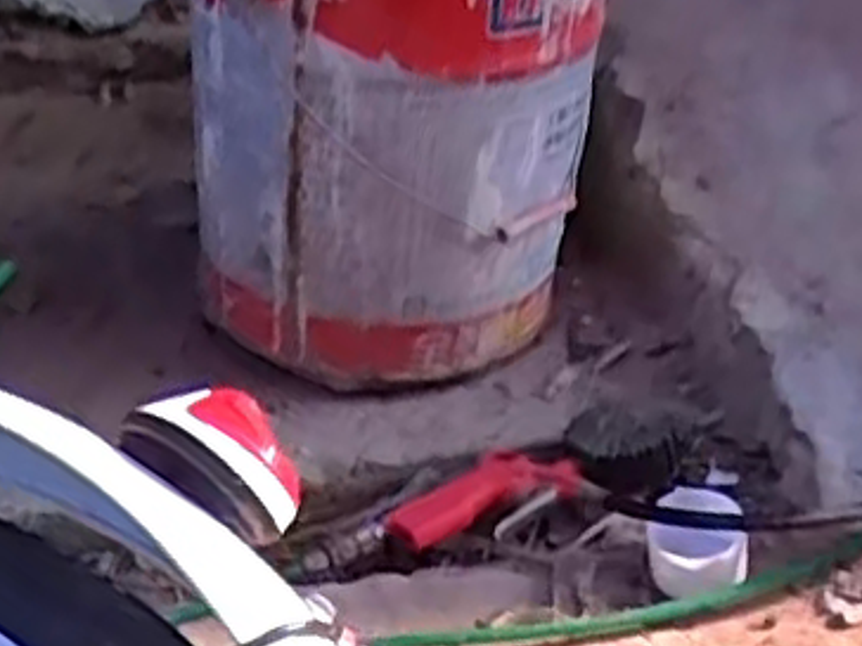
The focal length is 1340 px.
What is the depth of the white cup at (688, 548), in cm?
81.5
